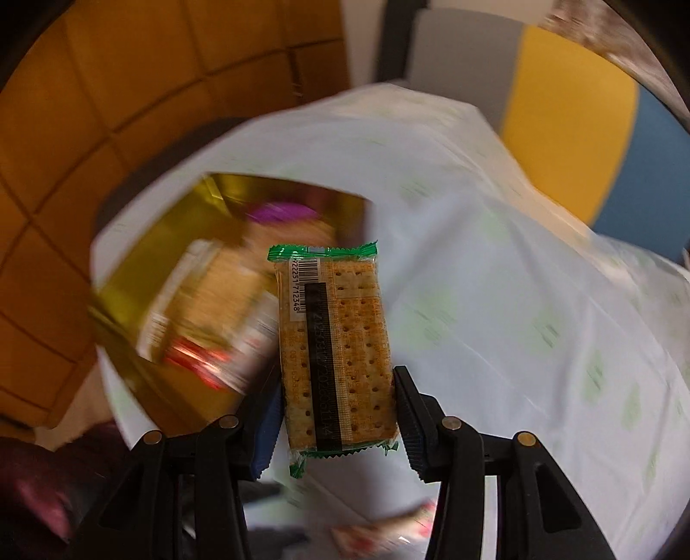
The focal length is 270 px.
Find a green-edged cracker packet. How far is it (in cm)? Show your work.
Pixel: (337, 345)
Opposite edges: (280, 362), (390, 350)
Size in pixels = √((390 - 280)² + (362 - 350)²) = 111 px
Actual size ≈ 4.7 cm
Depth = focal length × actual size / size in pixels = 270 × 4.7 / 111 = 11.4 cm
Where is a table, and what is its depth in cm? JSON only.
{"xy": [496, 302], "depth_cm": 22.3}
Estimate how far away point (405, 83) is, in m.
0.67
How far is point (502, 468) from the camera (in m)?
0.06
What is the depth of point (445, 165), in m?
0.36
